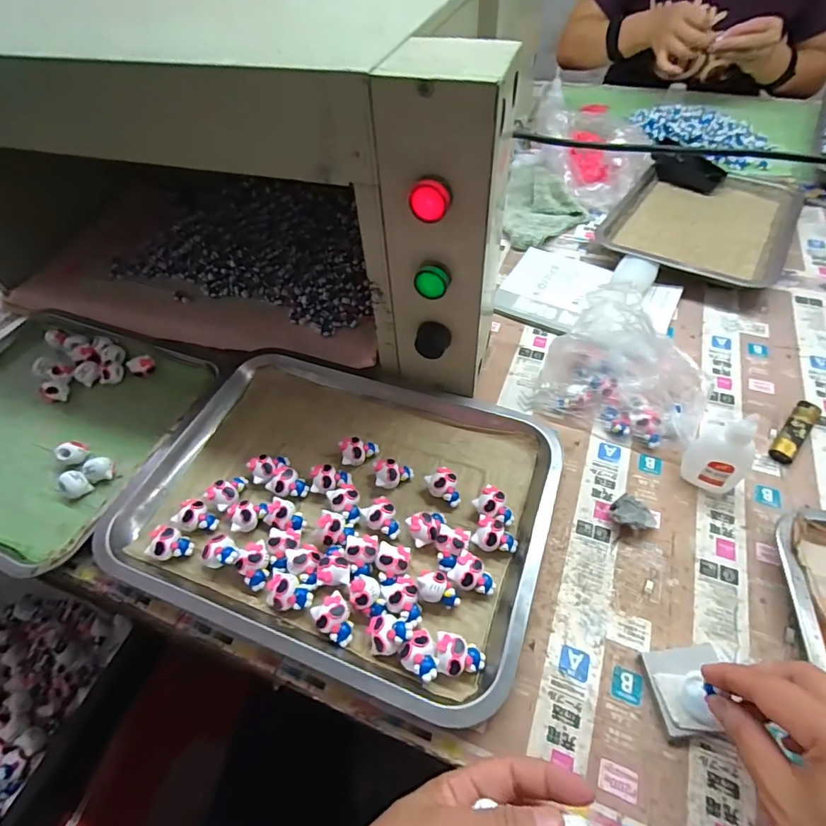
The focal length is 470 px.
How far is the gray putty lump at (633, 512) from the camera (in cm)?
38.8
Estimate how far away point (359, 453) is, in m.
0.42
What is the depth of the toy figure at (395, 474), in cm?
41.9
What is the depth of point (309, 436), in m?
0.40
